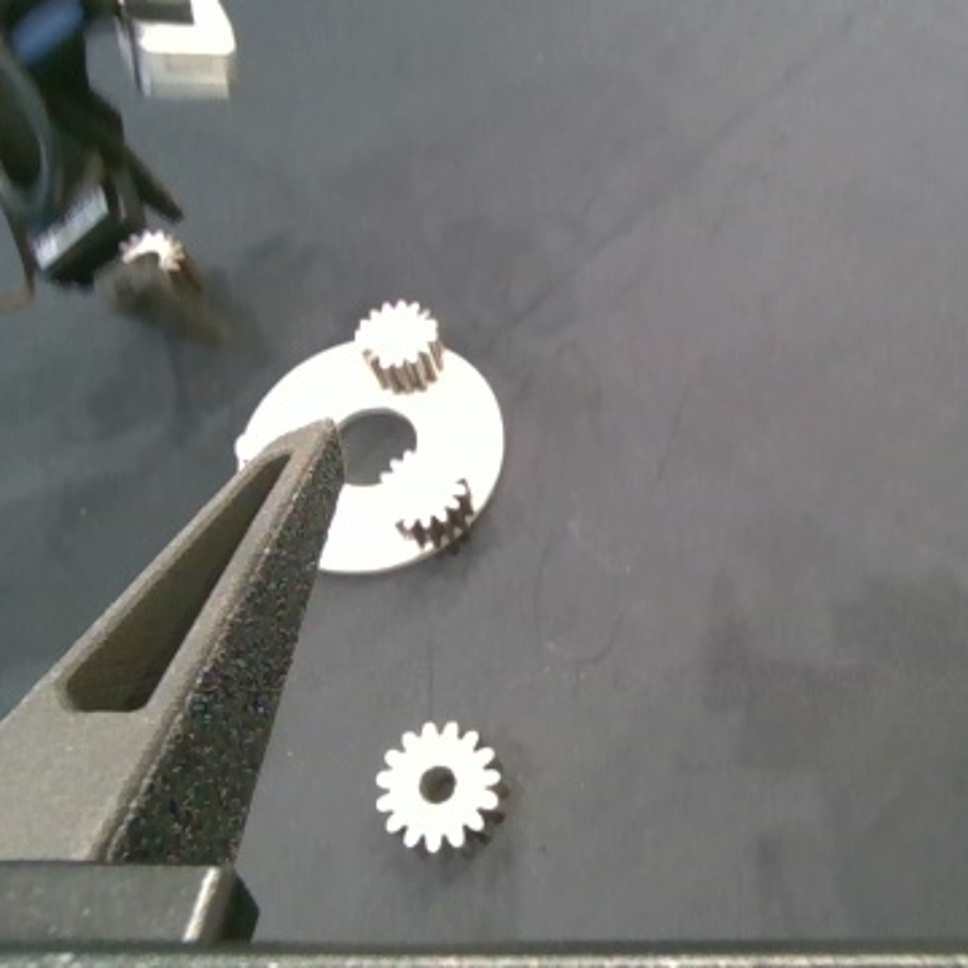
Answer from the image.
Query: Jaw opening for the small silver short-toothed smaller gear @ (401,345), in centimeters?
Result: 3.9 cm
Query: How far off is the small silver short-toothed smaller gear @ (401,345) from whoever took this picture, in centimeters?
Result: 45.5 cm
